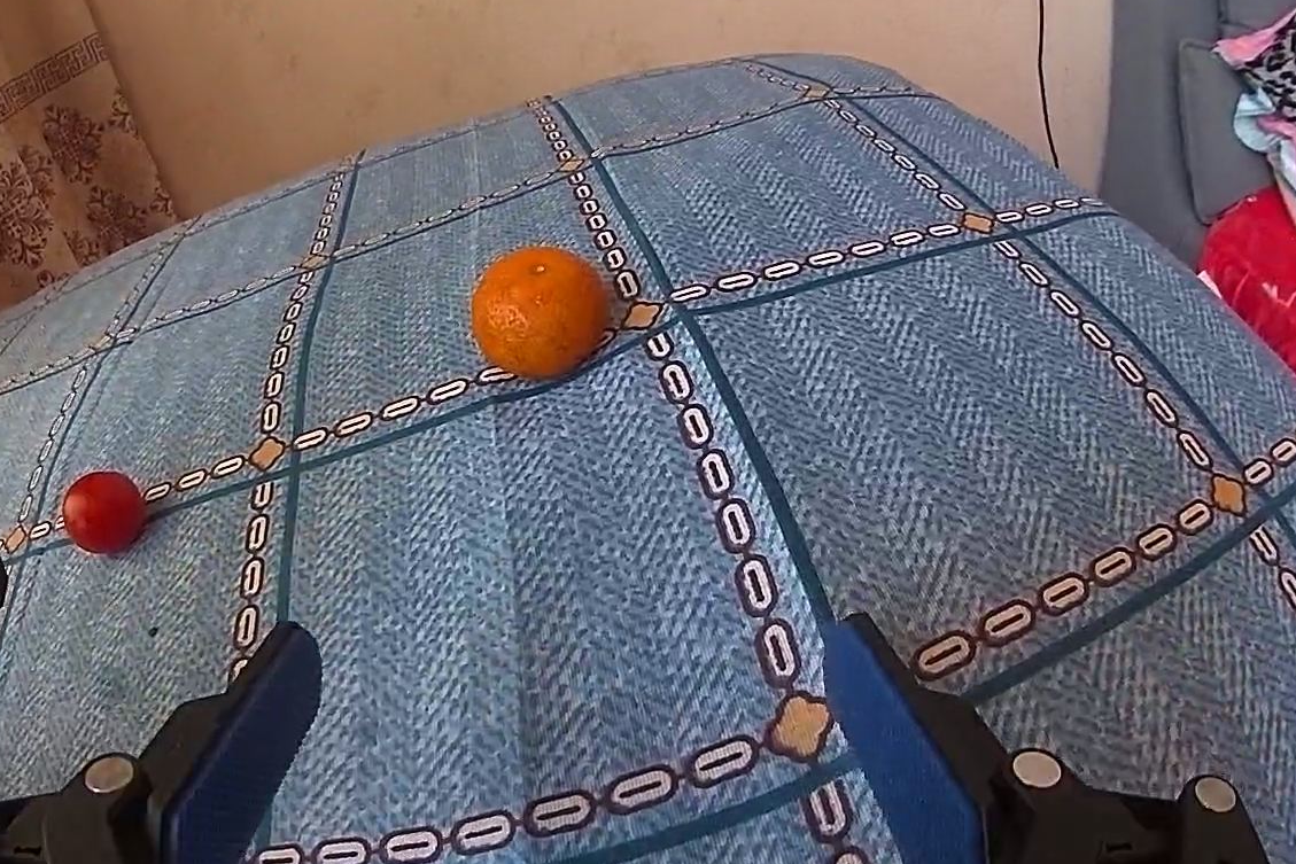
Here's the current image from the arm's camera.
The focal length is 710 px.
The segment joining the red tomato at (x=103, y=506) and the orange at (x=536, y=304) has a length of 5.9 inches.
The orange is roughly 1.5 inches across.
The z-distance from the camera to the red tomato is 7.4 inches.
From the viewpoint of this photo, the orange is 7.4 inches away.
